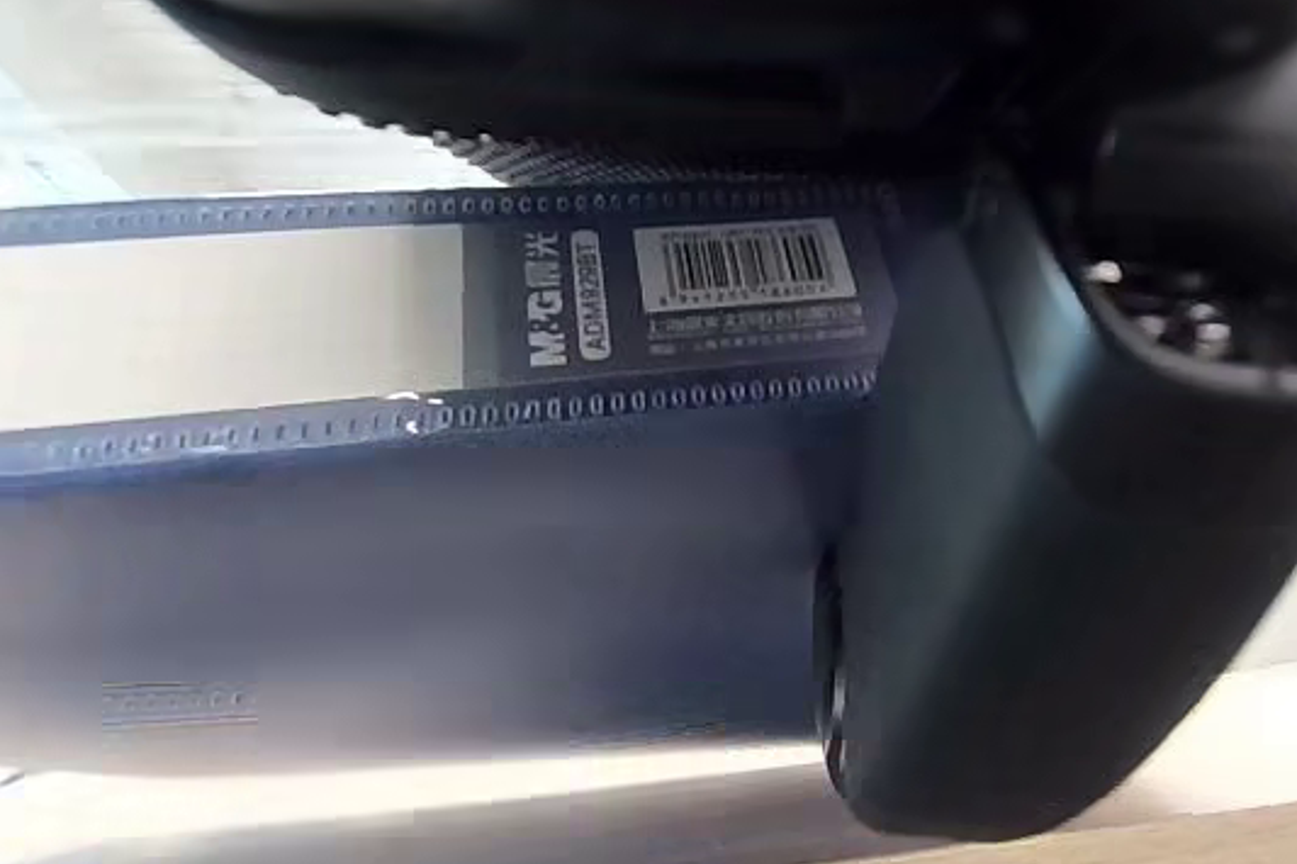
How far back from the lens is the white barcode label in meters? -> About 0.085 metres
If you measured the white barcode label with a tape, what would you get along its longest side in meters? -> About 0.024 metres
